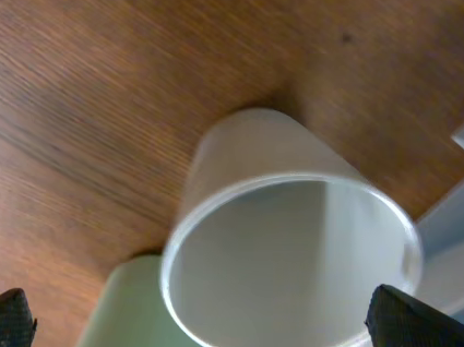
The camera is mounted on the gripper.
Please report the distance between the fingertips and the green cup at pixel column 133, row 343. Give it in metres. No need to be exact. 0.07
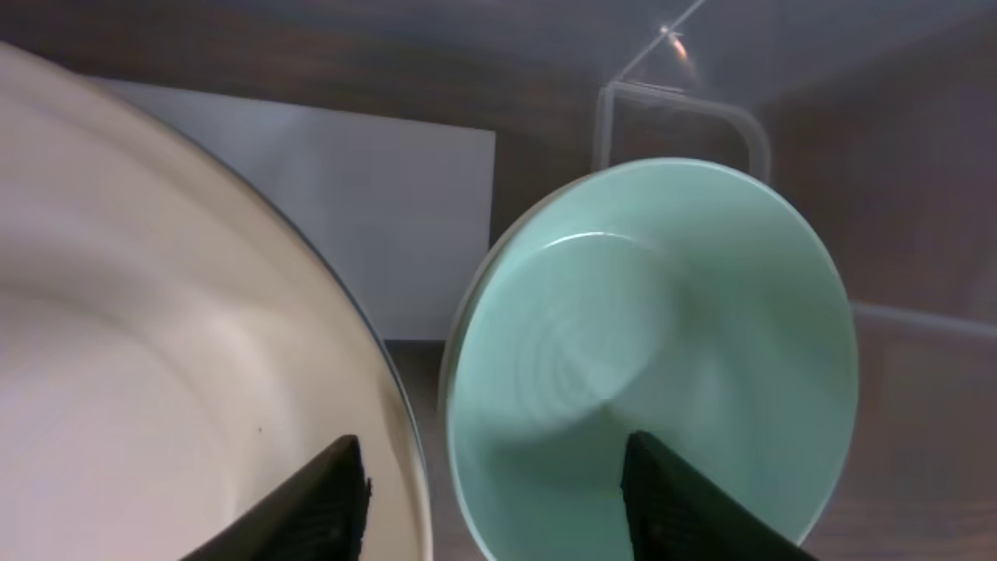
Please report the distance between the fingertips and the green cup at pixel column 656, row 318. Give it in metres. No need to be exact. 0.11
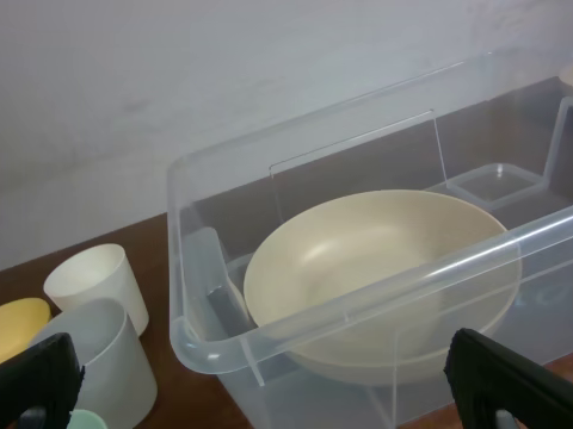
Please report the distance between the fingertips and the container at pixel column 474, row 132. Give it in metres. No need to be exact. 0.44
